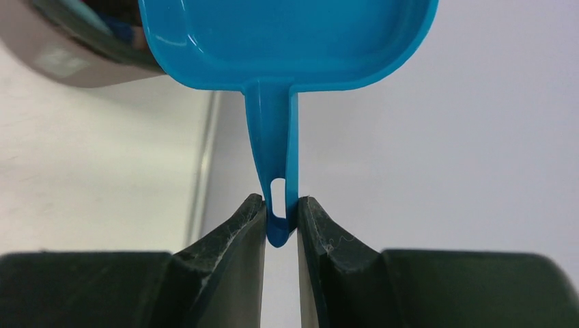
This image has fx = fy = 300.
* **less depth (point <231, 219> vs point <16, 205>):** Point <231, 219>.
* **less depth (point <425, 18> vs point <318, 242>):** Point <318, 242>.
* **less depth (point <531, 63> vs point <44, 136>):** Point <531, 63>.
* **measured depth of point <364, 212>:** 31.8cm.
